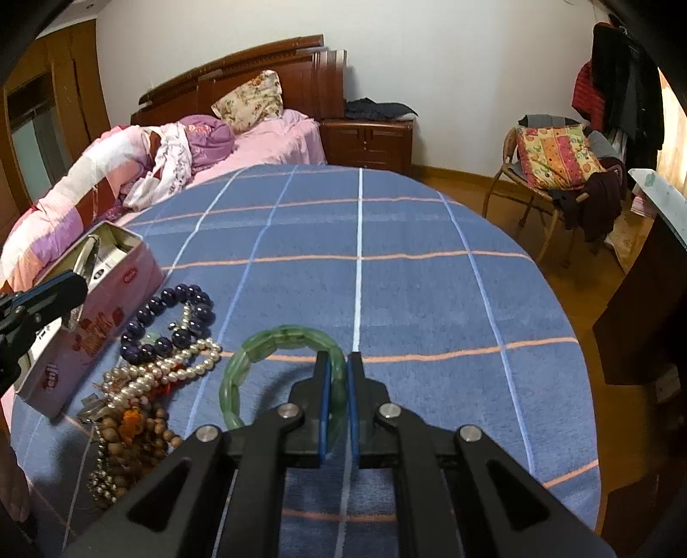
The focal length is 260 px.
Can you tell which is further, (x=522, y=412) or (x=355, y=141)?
(x=355, y=141)

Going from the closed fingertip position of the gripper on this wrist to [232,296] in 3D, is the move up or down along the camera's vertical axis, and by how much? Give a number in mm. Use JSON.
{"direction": "up", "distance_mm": 34}

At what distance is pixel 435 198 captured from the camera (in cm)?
25.6

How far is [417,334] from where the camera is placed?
156 mm

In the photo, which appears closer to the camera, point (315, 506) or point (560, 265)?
point (315, 506)

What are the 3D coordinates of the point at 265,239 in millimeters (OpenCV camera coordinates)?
(-65, -50, 235)

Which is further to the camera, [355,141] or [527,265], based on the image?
[355,141]

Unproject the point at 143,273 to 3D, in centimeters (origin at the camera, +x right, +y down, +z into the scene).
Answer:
(-17.1, -1.8, 19.0)

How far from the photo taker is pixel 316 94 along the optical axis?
4.111 ft

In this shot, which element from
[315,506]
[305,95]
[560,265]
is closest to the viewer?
[315,506]

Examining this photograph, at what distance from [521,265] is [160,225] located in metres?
0.399

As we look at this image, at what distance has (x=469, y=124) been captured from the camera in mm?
1357

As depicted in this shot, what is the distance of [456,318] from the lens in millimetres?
158

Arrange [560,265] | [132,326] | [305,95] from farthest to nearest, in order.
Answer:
[305,95] > [560,265] > [132,326]

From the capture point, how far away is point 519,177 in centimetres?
82.0

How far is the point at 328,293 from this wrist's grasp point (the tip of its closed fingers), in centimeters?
6.8

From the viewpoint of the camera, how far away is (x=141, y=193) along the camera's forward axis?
685mm

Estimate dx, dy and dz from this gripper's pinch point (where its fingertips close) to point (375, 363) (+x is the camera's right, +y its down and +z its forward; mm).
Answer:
(22, 4, 17)

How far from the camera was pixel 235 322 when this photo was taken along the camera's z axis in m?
0.175

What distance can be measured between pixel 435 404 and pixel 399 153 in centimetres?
148.1

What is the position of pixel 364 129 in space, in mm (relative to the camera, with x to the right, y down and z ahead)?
(161, -911, 1256)

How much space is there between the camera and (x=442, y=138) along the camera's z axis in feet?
4.917

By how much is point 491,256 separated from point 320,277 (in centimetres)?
14.3

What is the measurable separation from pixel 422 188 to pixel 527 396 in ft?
0.796

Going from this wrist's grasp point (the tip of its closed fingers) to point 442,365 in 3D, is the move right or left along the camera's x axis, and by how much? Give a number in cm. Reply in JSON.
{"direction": "right", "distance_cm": 6.1}

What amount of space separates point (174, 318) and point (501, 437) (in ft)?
0.764

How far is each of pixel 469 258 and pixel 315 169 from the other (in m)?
0.242
